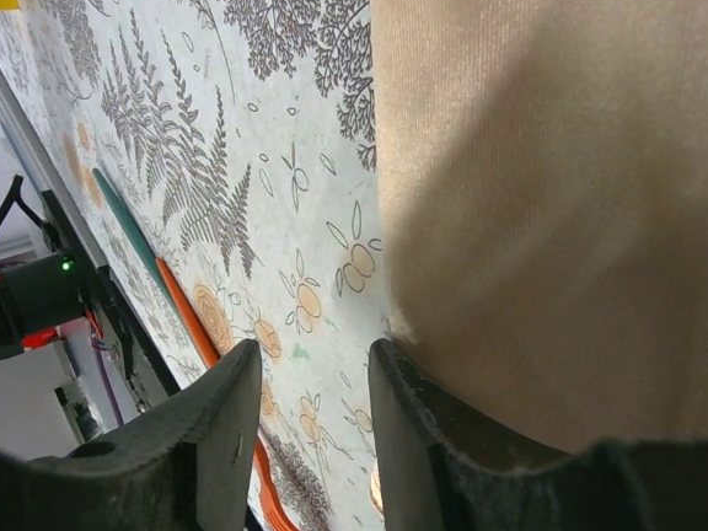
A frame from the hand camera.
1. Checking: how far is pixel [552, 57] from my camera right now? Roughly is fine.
~3 in
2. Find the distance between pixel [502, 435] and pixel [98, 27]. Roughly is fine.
~10 in
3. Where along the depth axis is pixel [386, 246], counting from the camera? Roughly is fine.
~5 in
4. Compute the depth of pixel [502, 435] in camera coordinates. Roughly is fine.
~3 in
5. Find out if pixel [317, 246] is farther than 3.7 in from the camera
yes
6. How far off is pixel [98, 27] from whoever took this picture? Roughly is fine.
~10 in
